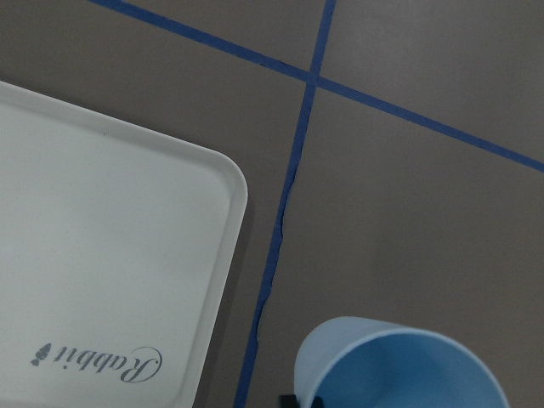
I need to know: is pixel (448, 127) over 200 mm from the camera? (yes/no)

yes

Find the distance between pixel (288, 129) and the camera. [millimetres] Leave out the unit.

347

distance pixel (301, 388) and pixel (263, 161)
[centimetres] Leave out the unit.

18.6

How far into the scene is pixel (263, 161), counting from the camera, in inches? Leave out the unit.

13.3

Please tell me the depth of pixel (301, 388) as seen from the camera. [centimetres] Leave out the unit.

21.7

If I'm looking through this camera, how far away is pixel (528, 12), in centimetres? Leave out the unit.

44.3

